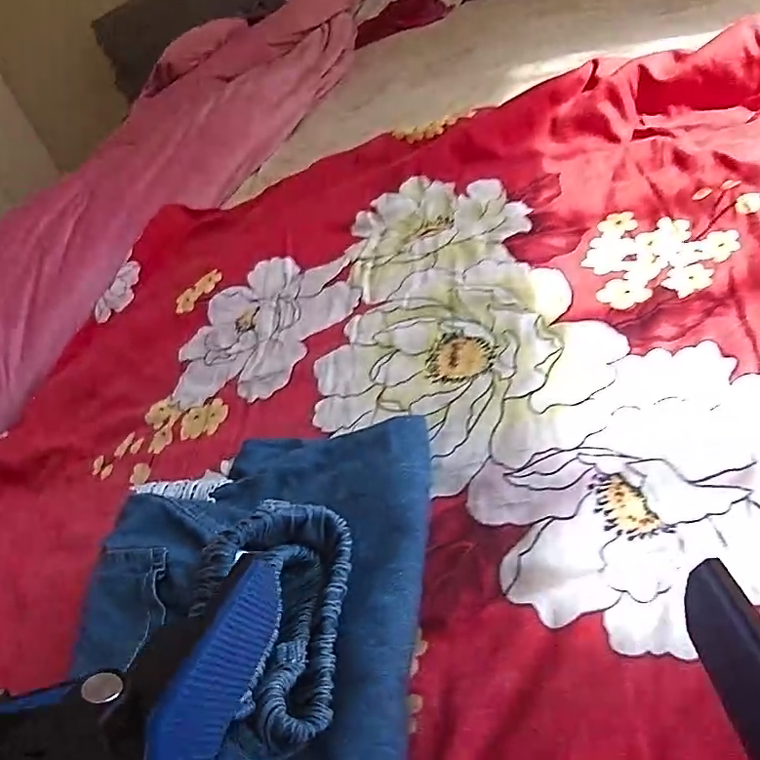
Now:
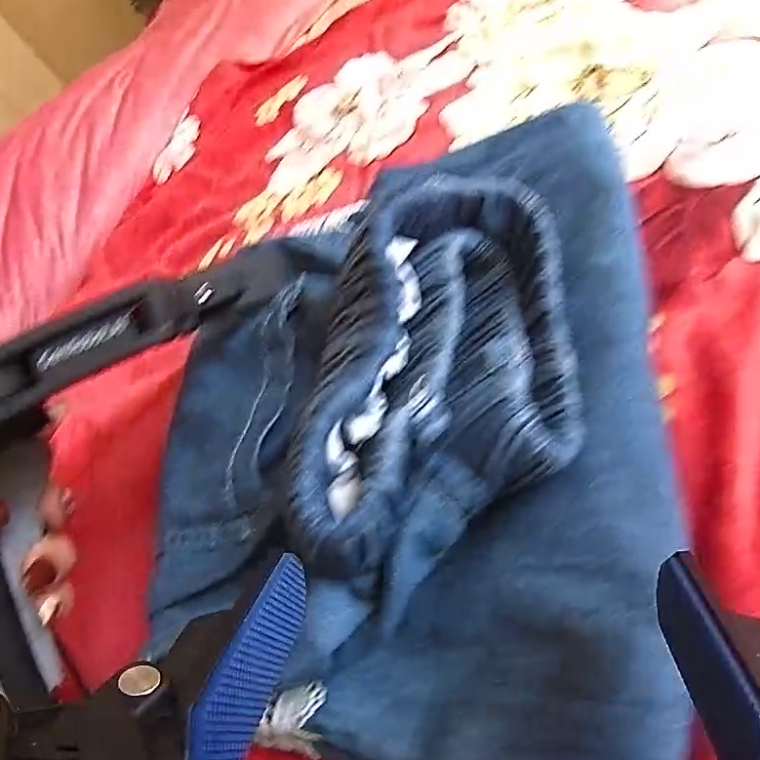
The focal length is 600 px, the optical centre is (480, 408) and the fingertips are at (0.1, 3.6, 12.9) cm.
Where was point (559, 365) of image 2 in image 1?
[322, 661]
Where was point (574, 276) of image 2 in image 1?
[351, 614]
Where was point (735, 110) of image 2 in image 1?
[546, 429]
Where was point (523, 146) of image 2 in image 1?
[349, 462]
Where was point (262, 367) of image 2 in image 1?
[145, 617]
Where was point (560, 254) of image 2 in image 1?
[348, 577]
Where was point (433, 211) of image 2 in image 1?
[268, 531]
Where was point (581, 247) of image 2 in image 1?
[365, 586]
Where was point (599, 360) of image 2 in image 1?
[354, 688]
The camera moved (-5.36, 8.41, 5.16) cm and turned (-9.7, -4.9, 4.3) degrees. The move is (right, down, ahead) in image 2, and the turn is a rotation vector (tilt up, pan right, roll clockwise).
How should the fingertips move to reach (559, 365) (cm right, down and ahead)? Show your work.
In image 1: (322, 661)
Lens distortion: too large to triangulate
Depth by eye ~ 16.4 cm
Right of the camera = (x - centre x) * depth / focal length = (559 - 480) * 16.4 / 600 = 2.2 cm
Down from the camera = (y - centre y) * depth / focal length = (365 - 408) * 16.4 / 600 = -1.2 cm
From the fingertips = (right, down, depth) - fingertips = (2.2, -1.2, 16.4) - (0.1, 3.6, 12.9) = (2.1, -4.8, 3.5) cm
Between the fingers? no
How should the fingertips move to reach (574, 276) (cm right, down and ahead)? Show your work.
In image 1: (351, 614)
Lens distortion: too large to triangulate
Depth by eye ~ 18.0 cm
Right of the camera ~ 2.9 cm
Down from the camera ~ -4.1 cm
From the fingertips = (right, down, depth) - fingertips = (2.9, -4.1, 18.0) - (0.1, 3.6, 12.9) = (2.8, -7.7, 5.1) cm
Between the fingers? no
